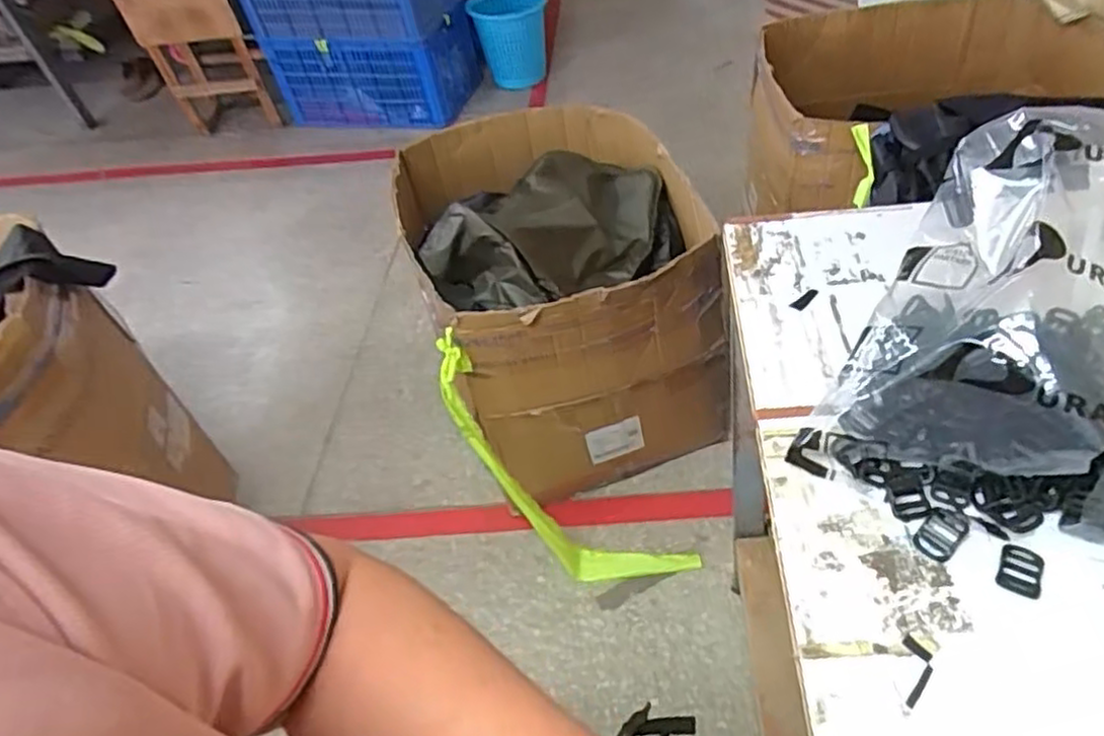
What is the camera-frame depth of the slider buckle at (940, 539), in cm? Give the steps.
Edge pixels: (959, 513), (928, 558)
Real size across the view ≈ 3.8 cm
Apparent size = sqrt((959 - 928)^2 + (558 - 513)^2) = 55 px
Focal length ≈ 730 px
Depth = focal length * real size / apparent size = 730 * 3.8 / 55 = 50.4 cm
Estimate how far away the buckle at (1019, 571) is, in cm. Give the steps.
Edge pixels: (998, 565), (1043, 577)
Real size across the view ≈ 3.1 cm
Apparent size = sqrt((1043 - 998)^2 + (577 - 565)^2) = 47 px
Depth = focal length * real size / apparent size = 730 * 3.1 / 47 = 48.1 cm
